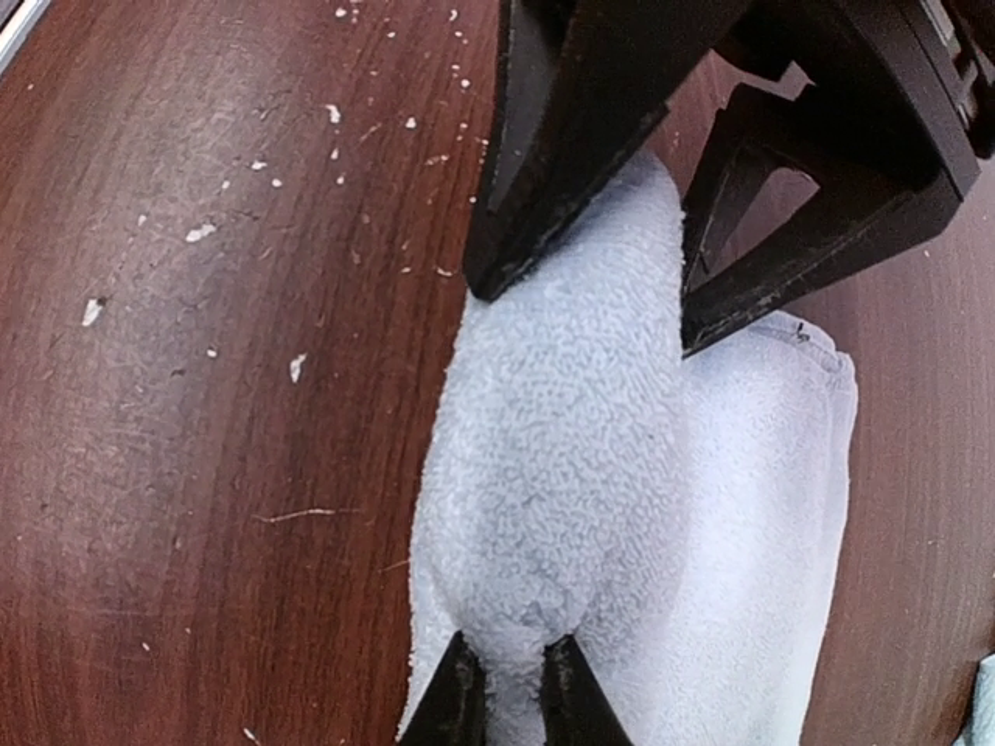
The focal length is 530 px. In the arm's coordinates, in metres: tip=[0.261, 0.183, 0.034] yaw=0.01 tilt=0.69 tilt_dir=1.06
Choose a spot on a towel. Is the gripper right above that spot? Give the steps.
Towel: at (641, 501)
Spot straight below the gripper: (513, 652)
Gap right in the image ≈ 0.014 m
Gap up in the image ≈ 0.031 m
Image right, in the arm's axes = (cos(yaw), sin(yaw)) = (cos(0.01), sin(0.01)) = (1.000, 0.010)
Image up, in the arm's axes = (-sin(yaw), cos(yaw)) = (-0.010, 1.000)
Move = gap right · image right + gap up · image up = 0.014 · (1.000, 0.010) + 0.031 · (-0.010, 1.000) = (0.014, 0.031) m
New position = tip + move = (0.261, 0.183) + (0.014, 0.031) = (0.275, 0.214) m
Length of the move = √(0.014² + 0.031²) = 0.034 m
Lined up (within 0.02 m)? 0.034 ≥ 0.02, so no
